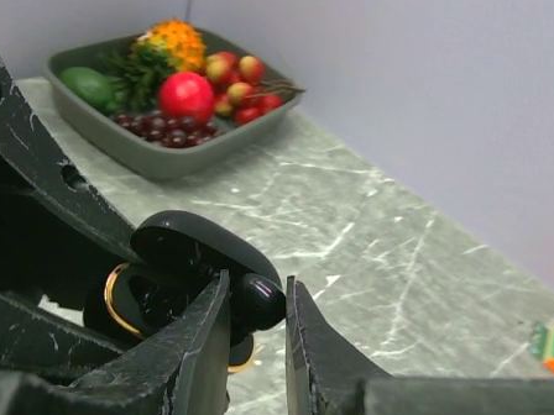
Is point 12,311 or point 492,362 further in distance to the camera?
point 492,362

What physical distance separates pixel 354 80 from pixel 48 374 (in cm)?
74.3

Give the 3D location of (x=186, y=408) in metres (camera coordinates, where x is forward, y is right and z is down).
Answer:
(0.073, -0.014, 0.031)

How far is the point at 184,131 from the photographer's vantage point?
631 millimetres

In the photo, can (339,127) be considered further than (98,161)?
Yes

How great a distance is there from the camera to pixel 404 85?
75.2 cm

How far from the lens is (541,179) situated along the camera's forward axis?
68.5 centimetres

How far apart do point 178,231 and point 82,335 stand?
39 millimetres

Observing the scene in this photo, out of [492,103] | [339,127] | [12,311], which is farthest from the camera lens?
[339,127]

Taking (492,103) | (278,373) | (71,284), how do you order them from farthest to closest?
(492,103)
(278,373)
(71,284)

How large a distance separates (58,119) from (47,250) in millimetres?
554

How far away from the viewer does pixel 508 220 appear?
73.4 centimetres

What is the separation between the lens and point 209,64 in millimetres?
750

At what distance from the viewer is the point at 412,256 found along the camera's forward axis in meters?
0.675

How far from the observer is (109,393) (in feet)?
0.215

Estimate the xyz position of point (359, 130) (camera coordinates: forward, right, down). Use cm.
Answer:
(82.8, 13.8, -13.0)

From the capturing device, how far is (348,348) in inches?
3.62

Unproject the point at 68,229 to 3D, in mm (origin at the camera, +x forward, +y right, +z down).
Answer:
(142, -61, 6)

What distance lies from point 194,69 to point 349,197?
0.302 m

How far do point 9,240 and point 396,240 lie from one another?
23.54 inches

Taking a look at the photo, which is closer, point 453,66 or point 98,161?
point 98,161

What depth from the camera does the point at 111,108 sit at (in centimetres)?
63.7

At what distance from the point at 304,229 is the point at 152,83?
298 millimetres
